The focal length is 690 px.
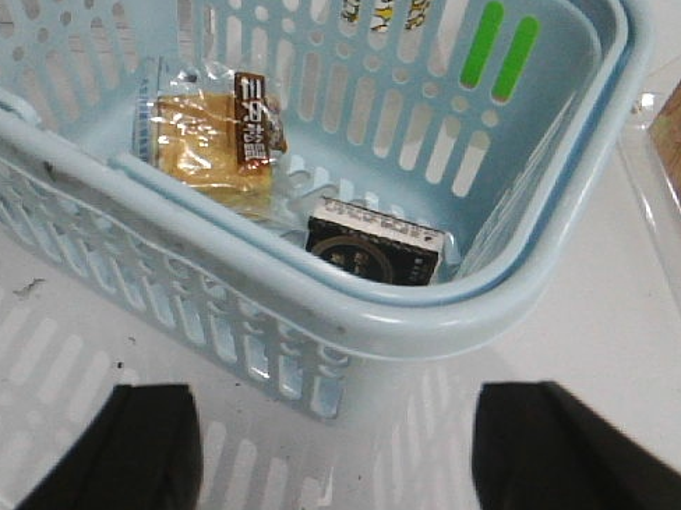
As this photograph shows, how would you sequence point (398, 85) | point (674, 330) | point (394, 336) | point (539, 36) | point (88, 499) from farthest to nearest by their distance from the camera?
point (674, 330)
point (398, 85)
point (539, 36)
point (394, 336)
point (88, 499)

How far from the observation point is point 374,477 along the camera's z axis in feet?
1.184

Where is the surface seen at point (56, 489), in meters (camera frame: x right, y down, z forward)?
(-0.035, 0.029, 0.085)

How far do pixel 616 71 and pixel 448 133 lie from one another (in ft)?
0.482

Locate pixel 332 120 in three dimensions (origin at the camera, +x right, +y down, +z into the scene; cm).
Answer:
(-0.5, -8.8, 44.7)

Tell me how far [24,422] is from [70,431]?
0.024 metres

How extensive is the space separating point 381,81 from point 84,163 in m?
0.228

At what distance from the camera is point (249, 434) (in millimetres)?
365

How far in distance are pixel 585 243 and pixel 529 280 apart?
0.273m

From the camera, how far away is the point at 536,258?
8.56 inches

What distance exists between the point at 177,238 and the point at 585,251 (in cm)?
32.6

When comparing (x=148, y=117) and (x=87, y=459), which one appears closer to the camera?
(x=87, y=459)

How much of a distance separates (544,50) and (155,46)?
0.848 feet

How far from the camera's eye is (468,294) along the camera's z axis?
8.18 inches

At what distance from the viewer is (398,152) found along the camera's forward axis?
17.09 inches

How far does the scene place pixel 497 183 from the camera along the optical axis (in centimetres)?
40.2

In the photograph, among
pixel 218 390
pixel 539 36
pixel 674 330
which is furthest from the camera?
pixel 674 330

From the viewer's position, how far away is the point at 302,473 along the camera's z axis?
35.8 centimetres

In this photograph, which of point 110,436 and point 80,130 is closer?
point 110,436

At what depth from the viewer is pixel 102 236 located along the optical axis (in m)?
0.307

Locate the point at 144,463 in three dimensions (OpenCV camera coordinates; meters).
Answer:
(-0.026, 0.027, 0.090)

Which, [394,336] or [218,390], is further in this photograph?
[218,390]

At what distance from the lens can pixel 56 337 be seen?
38.3cm
